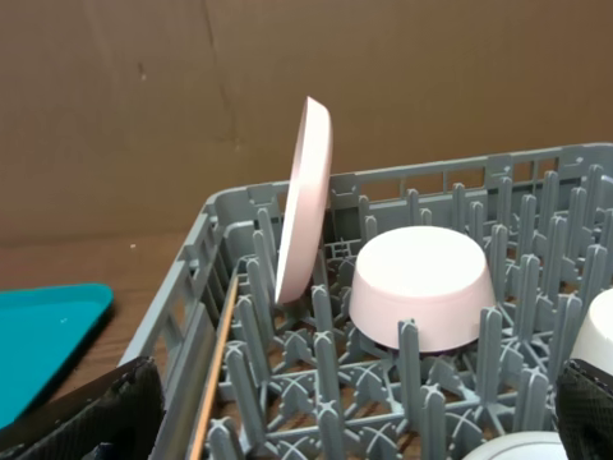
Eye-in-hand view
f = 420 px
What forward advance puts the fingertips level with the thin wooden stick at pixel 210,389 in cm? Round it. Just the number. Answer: 16
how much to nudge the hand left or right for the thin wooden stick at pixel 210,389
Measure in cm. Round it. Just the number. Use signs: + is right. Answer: -11
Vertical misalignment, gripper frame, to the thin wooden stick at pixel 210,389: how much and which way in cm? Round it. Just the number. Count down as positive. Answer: +17
